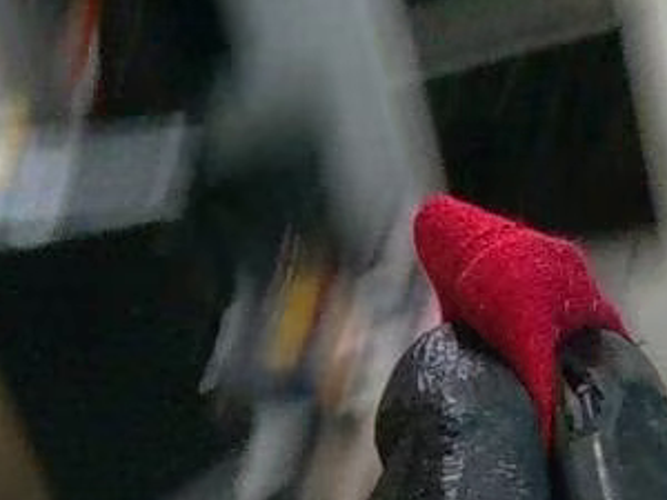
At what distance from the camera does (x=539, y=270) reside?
8.4cm

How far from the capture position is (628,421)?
0.068 metres

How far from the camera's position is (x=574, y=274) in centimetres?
8.5

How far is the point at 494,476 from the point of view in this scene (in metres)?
0.063

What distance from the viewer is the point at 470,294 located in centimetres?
8.6

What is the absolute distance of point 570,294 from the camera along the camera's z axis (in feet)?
0.271

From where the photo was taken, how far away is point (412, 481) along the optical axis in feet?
0.212
